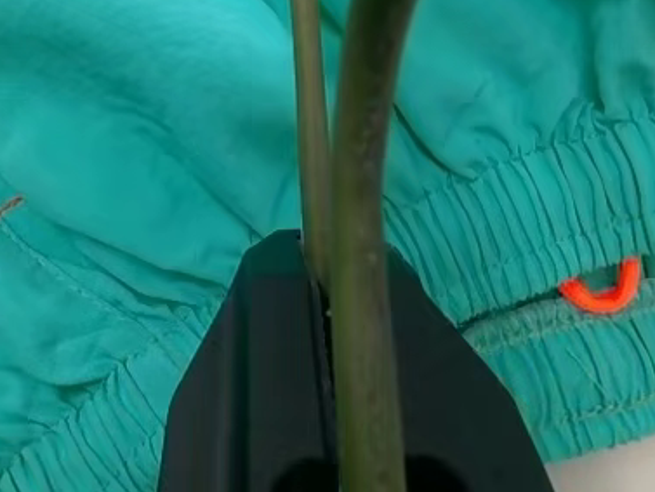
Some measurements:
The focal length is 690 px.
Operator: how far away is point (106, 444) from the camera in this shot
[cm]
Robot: About 10.2 cm
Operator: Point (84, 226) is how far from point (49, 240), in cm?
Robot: About 0.7 cm
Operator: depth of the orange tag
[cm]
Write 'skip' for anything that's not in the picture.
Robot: About 12.2 cm
